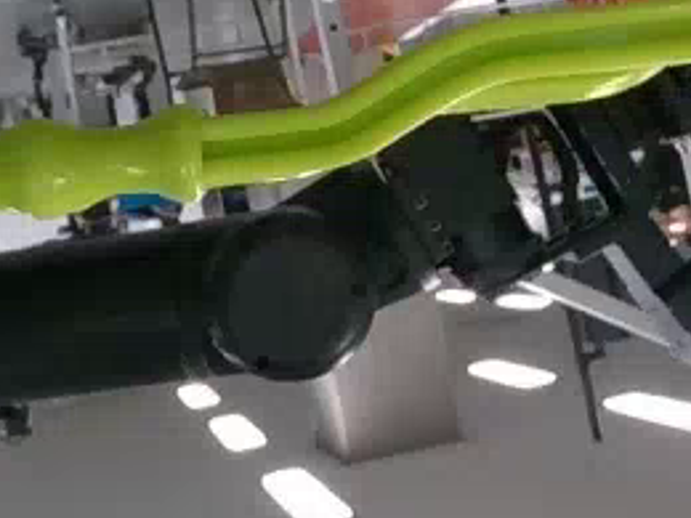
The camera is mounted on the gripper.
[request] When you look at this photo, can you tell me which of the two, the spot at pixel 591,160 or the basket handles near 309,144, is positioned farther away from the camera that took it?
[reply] spot at pixel 591,160
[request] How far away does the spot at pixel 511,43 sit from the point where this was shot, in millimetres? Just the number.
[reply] 161
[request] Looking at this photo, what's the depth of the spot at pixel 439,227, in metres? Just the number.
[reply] 0.455
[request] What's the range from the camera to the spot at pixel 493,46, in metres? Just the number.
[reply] 0.161
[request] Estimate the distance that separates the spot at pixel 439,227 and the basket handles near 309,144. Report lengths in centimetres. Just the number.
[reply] 29.7
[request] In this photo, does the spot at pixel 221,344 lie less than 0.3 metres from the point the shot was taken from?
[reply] no
